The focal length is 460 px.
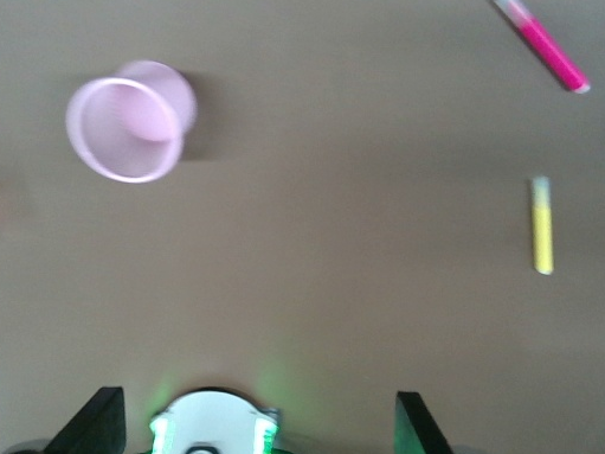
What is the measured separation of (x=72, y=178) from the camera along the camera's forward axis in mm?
503

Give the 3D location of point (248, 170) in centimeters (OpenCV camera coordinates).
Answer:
(-6.0, -6.2, 50.6)

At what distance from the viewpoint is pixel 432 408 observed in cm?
70.3

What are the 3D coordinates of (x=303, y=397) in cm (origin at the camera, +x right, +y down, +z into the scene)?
(0.2, 25.8, 68.3)

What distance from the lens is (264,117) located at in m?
0.479

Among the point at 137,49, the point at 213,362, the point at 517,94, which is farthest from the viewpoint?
the point at 213,362

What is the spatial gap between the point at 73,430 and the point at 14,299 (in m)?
0.560

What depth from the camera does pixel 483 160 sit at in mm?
512

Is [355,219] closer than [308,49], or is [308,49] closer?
[308,49]

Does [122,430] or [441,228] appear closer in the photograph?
[122,430]

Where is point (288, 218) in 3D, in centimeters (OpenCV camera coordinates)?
(-1.7, -0.9, 53.6)

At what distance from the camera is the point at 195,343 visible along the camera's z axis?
624 millimetres

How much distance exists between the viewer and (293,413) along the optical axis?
69.9 cm

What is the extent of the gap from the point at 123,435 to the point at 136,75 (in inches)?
13.51

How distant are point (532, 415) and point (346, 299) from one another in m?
0.387

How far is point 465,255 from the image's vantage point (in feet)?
1.870

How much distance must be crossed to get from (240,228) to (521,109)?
0.329 metres

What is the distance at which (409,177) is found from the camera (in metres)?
0.517

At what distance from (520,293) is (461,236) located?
12.7 centimetres

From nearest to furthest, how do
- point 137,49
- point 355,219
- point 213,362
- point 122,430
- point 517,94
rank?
point 122,430 < point 137,49 < point 517,94 < point 355,219 < point 213,362

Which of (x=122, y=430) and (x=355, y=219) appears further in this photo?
(x=355, y=219)

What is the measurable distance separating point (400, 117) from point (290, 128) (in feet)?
0.378

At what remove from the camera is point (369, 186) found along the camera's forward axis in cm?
52.1
